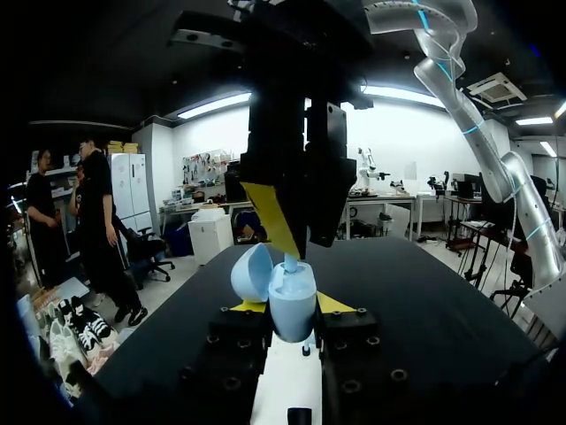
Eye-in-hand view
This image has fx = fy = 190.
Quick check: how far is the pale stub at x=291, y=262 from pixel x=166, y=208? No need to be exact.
It's about 3.5 m.

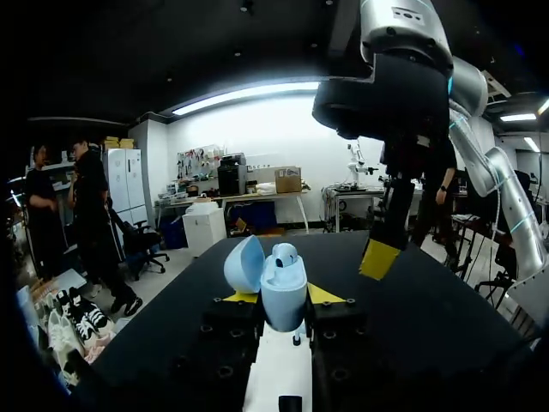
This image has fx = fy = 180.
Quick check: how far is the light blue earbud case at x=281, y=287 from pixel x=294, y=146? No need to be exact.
It's about 3.1 m.

